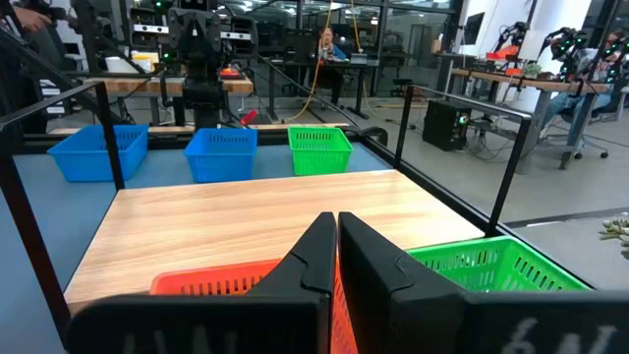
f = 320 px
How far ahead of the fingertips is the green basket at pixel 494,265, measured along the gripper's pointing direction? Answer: 0.180 m
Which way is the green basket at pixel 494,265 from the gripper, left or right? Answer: Right
